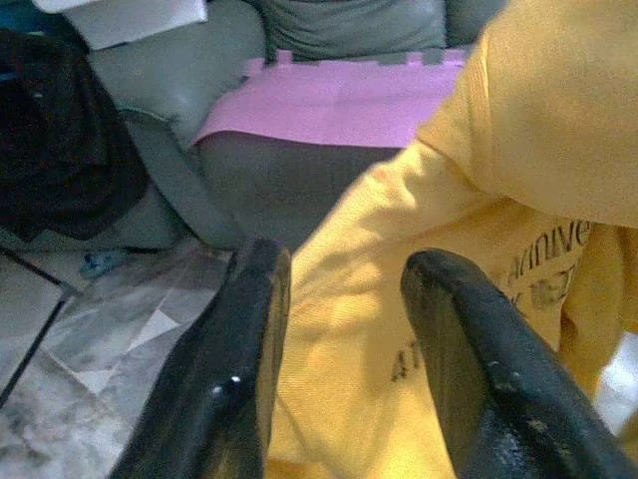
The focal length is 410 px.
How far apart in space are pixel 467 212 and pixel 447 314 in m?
0.13

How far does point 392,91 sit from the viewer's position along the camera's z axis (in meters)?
0.91

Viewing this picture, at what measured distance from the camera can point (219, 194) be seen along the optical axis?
3.141 ft

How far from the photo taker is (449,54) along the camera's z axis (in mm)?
1039

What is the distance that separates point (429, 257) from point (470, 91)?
4.18 inches

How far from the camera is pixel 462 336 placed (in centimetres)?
6.8

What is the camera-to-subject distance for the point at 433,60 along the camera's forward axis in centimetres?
103.0

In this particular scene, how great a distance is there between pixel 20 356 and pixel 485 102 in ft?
4.38

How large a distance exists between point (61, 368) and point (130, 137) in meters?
0.64

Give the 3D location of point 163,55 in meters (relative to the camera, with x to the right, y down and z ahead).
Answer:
(-0.357, -0.415, 0.907)

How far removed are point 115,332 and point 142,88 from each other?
25.40 inches

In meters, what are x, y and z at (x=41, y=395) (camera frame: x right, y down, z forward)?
(-0.694, 0.386, 0.994)

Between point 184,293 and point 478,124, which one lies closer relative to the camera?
point 478,124

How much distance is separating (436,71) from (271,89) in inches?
15.61

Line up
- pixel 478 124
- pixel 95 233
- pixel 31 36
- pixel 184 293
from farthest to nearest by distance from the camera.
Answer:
pixel 184 293 > pixel 95 233 > pixel 31 36 > pixel 478 124

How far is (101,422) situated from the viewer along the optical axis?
0.92 m

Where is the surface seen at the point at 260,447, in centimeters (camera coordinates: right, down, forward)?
(-0.9, 3.2, 6.2)

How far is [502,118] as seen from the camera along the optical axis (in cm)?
16.0

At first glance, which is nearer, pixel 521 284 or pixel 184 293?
pixel 521 284

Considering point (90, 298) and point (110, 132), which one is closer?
point (110, 132)

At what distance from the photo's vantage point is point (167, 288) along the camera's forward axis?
1.16 metres

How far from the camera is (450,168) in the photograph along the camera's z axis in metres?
0.18

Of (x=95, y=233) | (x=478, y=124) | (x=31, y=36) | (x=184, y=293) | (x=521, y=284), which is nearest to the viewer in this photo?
(x=478, y=124)
